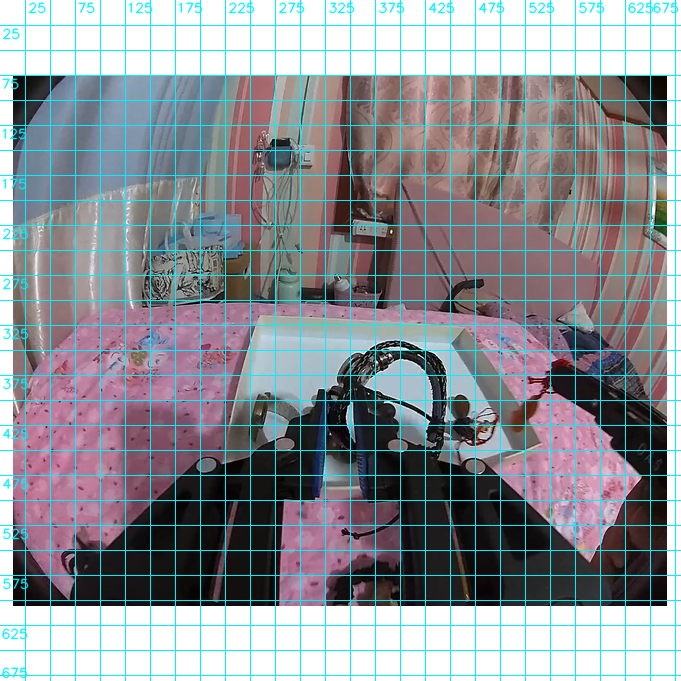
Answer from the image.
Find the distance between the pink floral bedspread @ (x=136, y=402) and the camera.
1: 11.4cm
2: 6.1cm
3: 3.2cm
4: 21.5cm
4: 21.5cm
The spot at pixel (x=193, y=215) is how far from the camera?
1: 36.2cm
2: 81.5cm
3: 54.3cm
2: 81.5cm
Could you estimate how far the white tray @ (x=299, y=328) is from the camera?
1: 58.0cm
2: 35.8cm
2: 35.8cm
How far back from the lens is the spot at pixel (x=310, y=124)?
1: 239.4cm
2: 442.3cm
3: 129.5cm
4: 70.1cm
4: 70.1cm
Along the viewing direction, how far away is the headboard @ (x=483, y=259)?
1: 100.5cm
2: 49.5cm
1: 100.5cm
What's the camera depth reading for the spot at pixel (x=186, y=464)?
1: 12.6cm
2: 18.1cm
2: 18.1cm
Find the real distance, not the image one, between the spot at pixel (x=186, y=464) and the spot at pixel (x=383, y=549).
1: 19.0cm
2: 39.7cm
1: 19.0cm
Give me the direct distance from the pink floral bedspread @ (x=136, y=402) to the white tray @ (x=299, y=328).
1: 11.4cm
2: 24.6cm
2: 24.6cm
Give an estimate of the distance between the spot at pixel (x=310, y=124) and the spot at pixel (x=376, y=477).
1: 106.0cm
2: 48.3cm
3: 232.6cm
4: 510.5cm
1: 106.0cm
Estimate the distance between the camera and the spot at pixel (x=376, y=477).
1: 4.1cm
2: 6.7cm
2: 6.7cm
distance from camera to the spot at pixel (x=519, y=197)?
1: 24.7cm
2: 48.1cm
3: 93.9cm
3: 93.9cm
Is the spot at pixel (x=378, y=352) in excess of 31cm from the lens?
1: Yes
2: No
2: No
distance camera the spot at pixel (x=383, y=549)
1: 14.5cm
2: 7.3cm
1: 14.5cm
